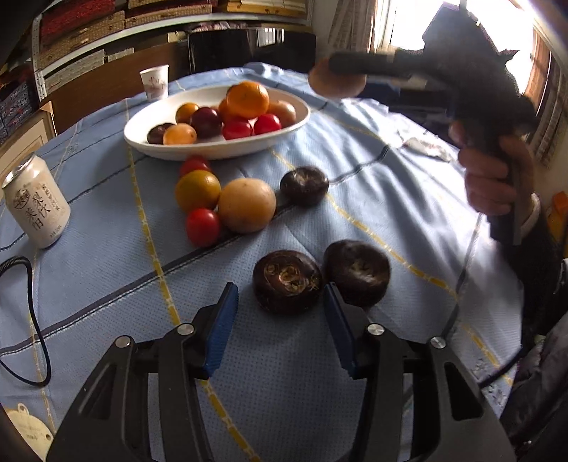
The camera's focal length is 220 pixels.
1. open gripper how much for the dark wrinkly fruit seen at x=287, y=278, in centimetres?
Just about 3.9 cm.
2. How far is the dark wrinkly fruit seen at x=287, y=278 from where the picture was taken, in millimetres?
Around 120 mm.
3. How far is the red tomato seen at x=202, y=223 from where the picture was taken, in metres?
Roughly 0.141 m from the viewpoint.
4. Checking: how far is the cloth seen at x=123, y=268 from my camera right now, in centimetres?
Roughly 13.4 cm from the viewpoint.
